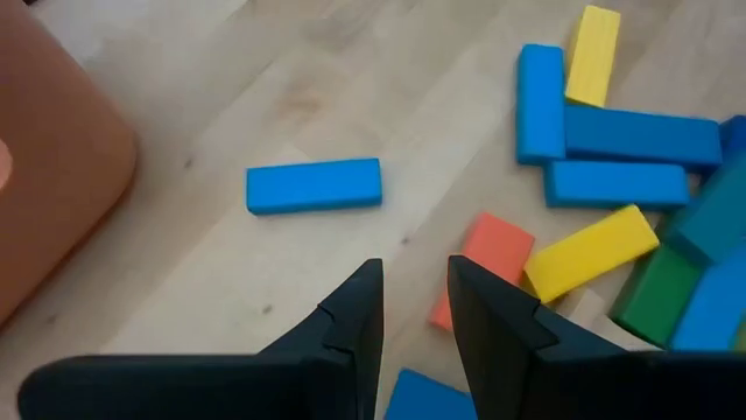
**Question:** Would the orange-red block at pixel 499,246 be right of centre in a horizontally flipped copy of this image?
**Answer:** no

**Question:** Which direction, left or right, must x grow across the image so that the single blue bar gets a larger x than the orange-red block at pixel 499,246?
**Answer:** left

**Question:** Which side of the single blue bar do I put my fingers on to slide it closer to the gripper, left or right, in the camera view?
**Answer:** left

